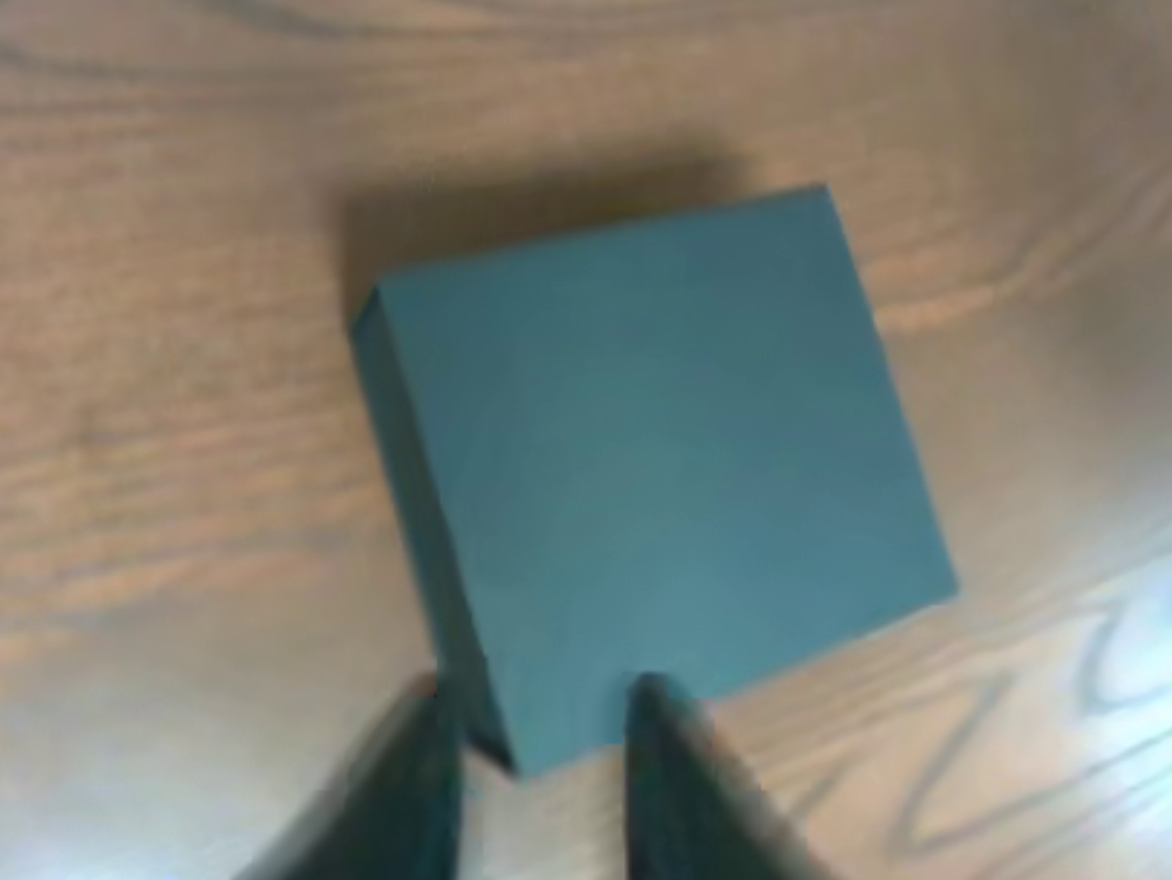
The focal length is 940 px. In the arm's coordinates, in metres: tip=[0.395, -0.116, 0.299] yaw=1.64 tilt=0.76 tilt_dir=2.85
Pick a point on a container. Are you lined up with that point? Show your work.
Container: pixel (652, 467)
Where the gripper would land if it went straight down: (287, 639)
Gap right in the image: about 0.122 m
Gap up in the image: about 0.066 m
Image right, in the arm's axes = (cos(yaw), sin(yaw)) = (cos(1.64), sin(1.64)) = (-0.069, 0.998)
Image up, in the arm's axes = (-sin(yaw), cos(yaw)) = (-0.998, -0.069)
Move = gap right * image right + gap up * image up = 0.122 * (-0.069, 0.998) + 0.066 * (-0.998, -0.069) = (-0.074, 0.117) m
Target = tip + move = (0.395, -0.116) + (-0.074, 0.117) = (0.321, 0.001) m
Length of the move = sqrt((-0.074)^2 + 0.117^2) = 0.138 m
Lined up (within 0.02 m)? 0.138 >= 0.02, so no
